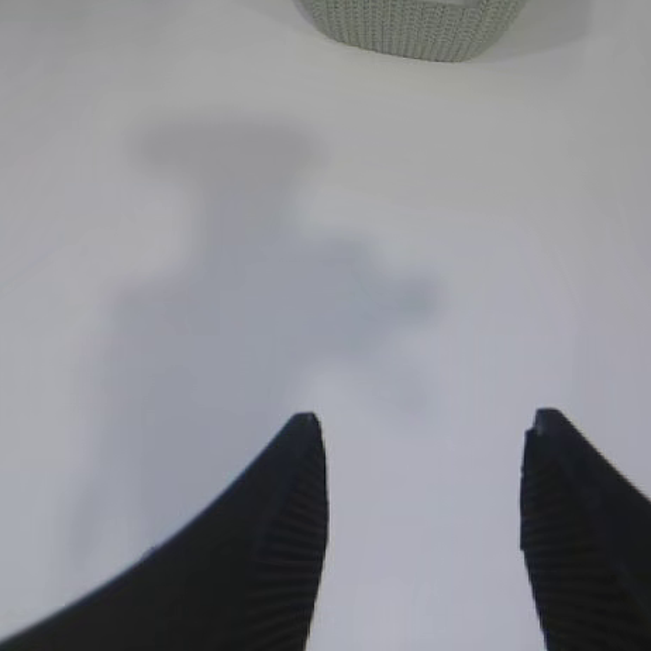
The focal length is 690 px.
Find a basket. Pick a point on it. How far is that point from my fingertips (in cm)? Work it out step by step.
Where the fingertips would meet: pixel (421, 432), depth ≈ 12.1 cm
Basket: pixel (436, 17), depth ≈ 38.5 cm
Ahead = object depth - fingertip depth = 38.5 - 12.1 = 26.4 cm
Right of the fingertips ≈ 0.5 cm
Down from the fingertips ≈ -17.5 cm
Straight-line distance = sqrt(ahead^2 + right^2 + down^2) = sqrt(26.4^2 + 0.5^2 + (-17.5)^2) = 31.7 cm
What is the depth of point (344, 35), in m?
0.43
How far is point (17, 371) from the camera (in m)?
0.37
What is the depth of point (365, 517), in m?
0.37
